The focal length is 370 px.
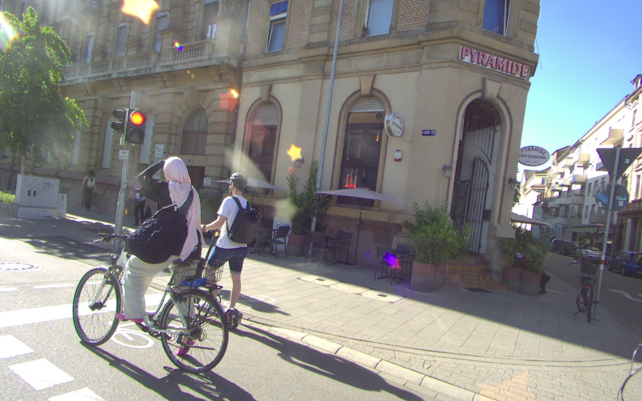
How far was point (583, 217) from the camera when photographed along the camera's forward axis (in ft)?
153

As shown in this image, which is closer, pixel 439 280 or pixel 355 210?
pixel 439 280

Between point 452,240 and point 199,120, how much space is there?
38.4ft

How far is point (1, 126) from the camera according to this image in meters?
12.5

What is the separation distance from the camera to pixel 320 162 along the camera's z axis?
1126 cm

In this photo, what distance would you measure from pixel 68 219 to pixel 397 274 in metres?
13.0

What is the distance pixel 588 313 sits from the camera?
7759mm

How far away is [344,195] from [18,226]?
943 centimetres

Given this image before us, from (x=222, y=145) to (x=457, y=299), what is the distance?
33.5ft

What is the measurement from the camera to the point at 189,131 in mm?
16027

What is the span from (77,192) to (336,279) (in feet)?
58.3

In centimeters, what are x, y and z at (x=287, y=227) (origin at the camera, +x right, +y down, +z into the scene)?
(-97, 76, 1054)

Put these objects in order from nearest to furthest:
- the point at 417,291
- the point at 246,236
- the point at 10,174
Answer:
the point at 246,236 < the point at 417,291 < the point at 10,174

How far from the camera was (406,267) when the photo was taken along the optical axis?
9715mm

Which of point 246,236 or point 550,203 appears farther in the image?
point 550,203

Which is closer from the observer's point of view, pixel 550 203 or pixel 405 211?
pixel 405 211

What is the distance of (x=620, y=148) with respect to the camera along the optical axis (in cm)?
794

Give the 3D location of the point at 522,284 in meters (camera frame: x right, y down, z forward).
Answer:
(5.42, 2.17, 9.71)

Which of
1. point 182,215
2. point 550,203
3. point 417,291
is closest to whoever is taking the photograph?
point 182,215

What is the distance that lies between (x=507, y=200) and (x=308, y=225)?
5.81 metres

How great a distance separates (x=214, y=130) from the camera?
14483 millimetres

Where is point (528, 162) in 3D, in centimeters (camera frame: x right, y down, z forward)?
(651, -116, 1150)

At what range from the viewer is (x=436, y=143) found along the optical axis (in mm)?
9815
